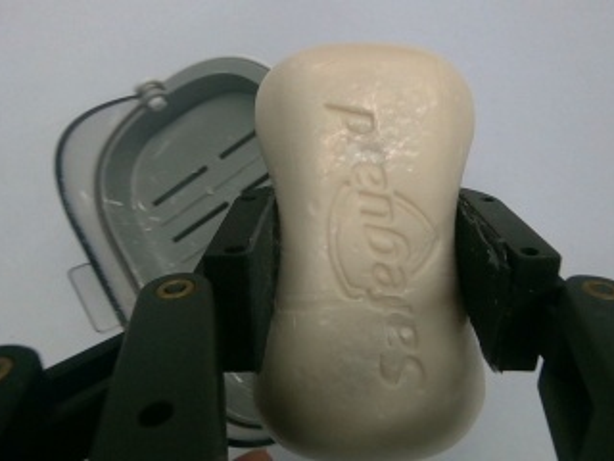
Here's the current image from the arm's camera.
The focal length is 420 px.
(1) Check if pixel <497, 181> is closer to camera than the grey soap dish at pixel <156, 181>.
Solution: nope
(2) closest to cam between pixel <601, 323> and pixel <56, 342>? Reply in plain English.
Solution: Pixel <601, 323> is in front.
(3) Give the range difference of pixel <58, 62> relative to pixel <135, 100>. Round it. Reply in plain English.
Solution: The gap is 5 cm.
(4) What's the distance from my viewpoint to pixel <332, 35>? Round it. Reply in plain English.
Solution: The depth is 20 cm.
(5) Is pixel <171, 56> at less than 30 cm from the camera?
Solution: yep
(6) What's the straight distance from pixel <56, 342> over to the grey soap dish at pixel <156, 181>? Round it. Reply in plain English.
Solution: ~8 cm
